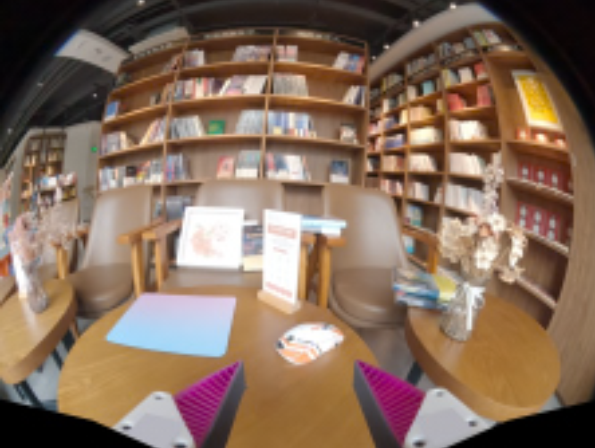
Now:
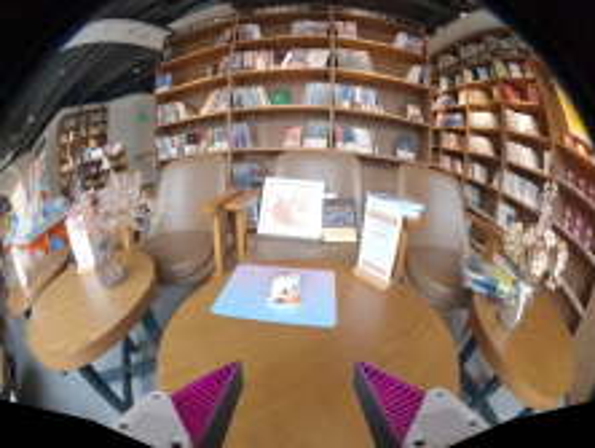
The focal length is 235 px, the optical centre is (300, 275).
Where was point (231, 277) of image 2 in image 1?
[132, 306]
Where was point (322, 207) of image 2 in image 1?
[242, 235]
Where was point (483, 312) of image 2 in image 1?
[422, 327]
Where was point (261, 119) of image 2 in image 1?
[196, 150]
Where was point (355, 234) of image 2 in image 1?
hidden
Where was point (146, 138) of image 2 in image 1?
[94, 169]
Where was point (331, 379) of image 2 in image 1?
hidden
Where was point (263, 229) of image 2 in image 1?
[183, 260]
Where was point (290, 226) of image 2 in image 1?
[210, 256]
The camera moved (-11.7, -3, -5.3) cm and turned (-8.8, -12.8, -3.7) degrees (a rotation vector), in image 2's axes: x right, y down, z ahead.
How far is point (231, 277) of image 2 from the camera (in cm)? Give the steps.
In image 1: (132, 306)
Lens distortion: too large to triangulate
Depth by eye ≈ 58.1 cm
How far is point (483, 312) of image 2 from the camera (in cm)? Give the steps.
In image 1: (422, 327)
Lens distortion: too large to triangulate
Depth by eye ≈ 47.9 cm
